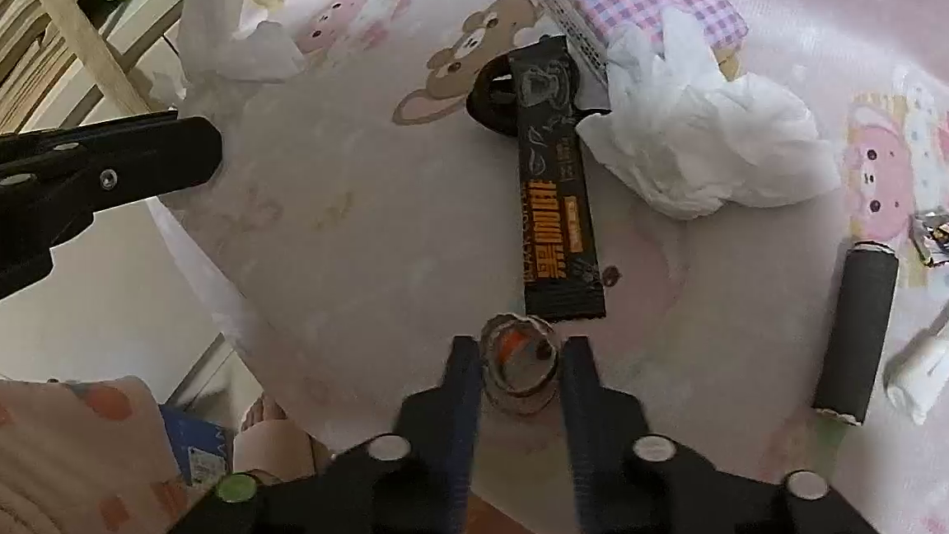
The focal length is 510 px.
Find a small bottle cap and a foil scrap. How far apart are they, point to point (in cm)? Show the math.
Small bottle cap: at (517, 359), depth: about 13.1 cm
Foil scrap: at (943, 237), depth: about 11.7 cm
Difference across the image: about 13.6 cm
Depth difference = 13.1 - 11.7 = 1.4 cm
Distance = sqrt(difference across the image^2 + depth difference^2) = sqrt(13.6^2 + 1.4^2) = 13.7 cm
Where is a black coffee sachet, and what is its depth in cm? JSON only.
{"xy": [558, 227], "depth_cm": 14.3}
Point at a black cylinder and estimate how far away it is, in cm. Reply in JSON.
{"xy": [859, 326], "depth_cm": 10.9}
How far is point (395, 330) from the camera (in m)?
0.147
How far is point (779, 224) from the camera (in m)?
0.139
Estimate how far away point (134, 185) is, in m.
0.099
